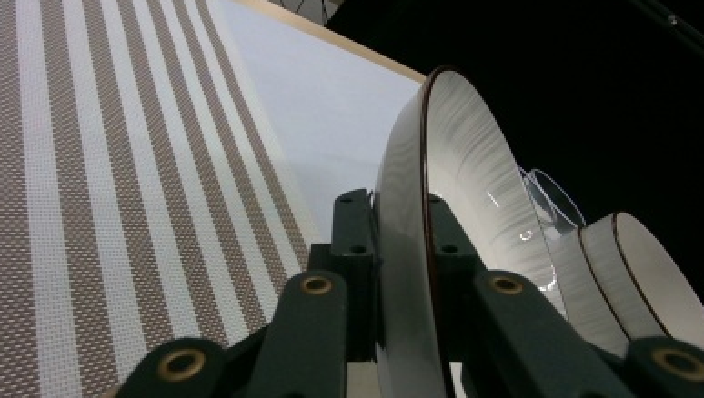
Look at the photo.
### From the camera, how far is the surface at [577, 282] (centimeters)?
25.3 cm

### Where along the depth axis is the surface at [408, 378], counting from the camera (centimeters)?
7.4 cm

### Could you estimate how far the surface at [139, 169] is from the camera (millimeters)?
208 mm

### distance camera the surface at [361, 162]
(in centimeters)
35.9 cm

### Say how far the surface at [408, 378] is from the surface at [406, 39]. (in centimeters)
168.4 cm

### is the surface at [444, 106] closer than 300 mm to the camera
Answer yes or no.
yes

